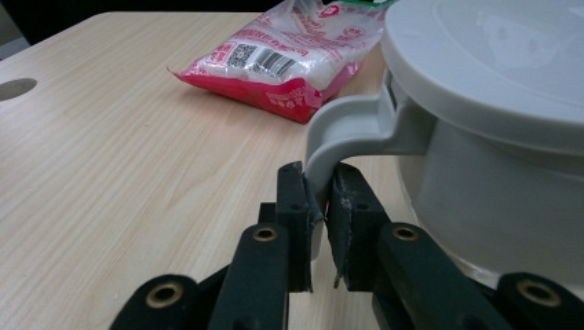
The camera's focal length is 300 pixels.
Q1. Next, the distance between the spot at (33, 235) and the spot at (53, 129). (in cm)
A1. 12.1

Q2. Where along the depth axis is the spot at (33, 235), counting from the camera, in cm?
A2. 17.6

Q3. Is the spot at (36, 50) nearer the camera than the spot at (53, 129) is? (yes/no)
A3. no

Q4. Compared with the spot at (33, 65), is the spot at (321, 194) farther from the camera? (yes/no)
A4. no

Q5. I'm trying to figure out if the spot at (161, 14) or the spot at (201, 307) is closer to the camera. Which?
A5. spot at (201, 307)

